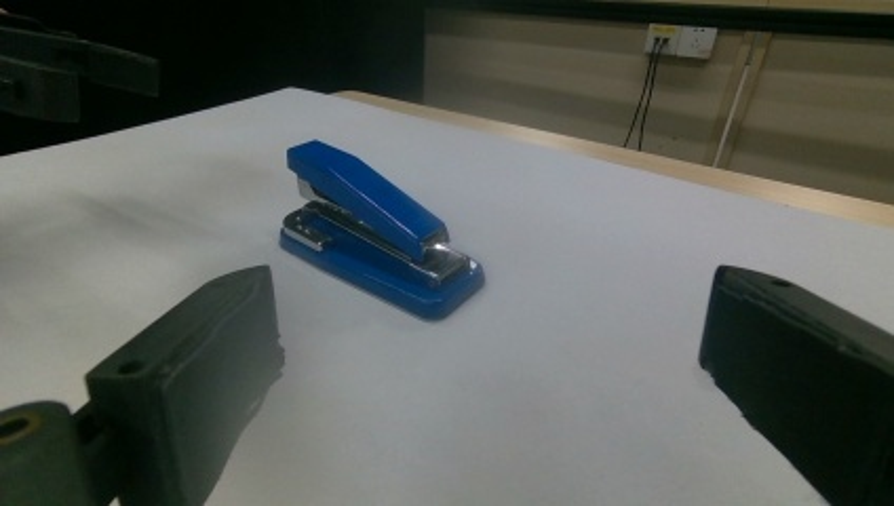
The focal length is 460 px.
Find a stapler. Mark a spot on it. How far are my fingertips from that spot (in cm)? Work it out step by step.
Where the fingertips would meet: pixel (482, 279), depth: about 11.2 cm
Stapler: pixel (361, 230), depth: about 26.3 cm
Forward = object depth - fingertip depth = 26.3 - 11.2 = 15.1 cm
Right of the fingertips: about -5.7 cm
Down from the fingertips: about -1.9 cm
Distance = sqrt(forward^2 + right^2 + down^2) = sqrt(15.1^2 + (-5.7)^2 + (-1.9)^2) = 16.3 cm
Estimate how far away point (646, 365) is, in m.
0.20
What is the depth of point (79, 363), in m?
0.21
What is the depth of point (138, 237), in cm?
30.5
